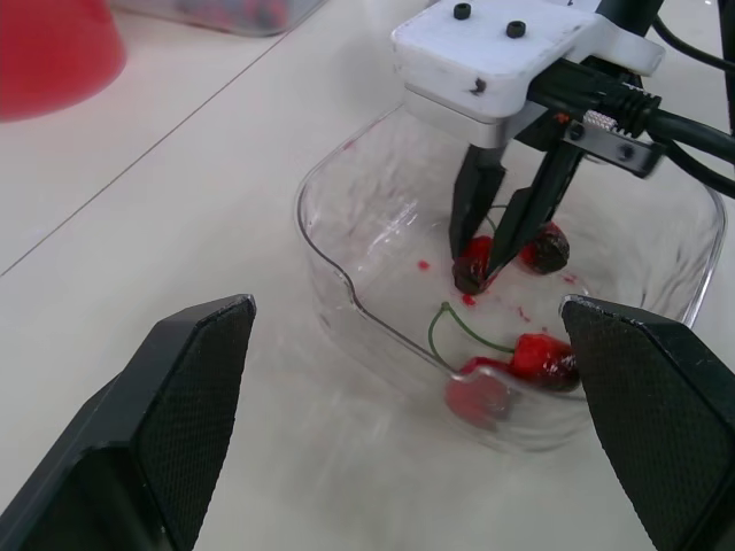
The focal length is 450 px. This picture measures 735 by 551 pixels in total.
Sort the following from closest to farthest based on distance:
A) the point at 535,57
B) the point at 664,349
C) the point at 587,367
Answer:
the point at 664,349 < the point at 587,367 < the point at 535,57

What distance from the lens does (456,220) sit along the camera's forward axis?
23.3 centimetres

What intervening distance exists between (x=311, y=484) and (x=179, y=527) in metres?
0.135

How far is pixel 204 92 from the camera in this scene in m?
0.378

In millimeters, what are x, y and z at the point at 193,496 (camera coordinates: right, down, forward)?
(-26, 33, 68)

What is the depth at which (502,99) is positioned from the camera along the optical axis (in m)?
0.124

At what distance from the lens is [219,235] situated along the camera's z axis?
0.273 metres

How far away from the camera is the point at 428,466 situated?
0.195 metres

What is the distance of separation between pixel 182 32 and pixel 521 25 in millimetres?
421

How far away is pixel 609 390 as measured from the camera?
3.22 inches

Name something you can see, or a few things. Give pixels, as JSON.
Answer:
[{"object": "bowl", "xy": [346, 287]}]

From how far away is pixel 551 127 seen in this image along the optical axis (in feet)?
0.537

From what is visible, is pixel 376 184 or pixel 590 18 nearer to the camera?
pixel 590 18

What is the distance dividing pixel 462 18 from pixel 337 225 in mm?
154

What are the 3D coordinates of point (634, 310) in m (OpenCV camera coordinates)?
(0.050, 0.007, 0.084)

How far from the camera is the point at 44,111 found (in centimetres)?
35.6

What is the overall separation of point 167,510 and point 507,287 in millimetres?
221

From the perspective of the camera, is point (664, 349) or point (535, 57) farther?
point (535, 57)
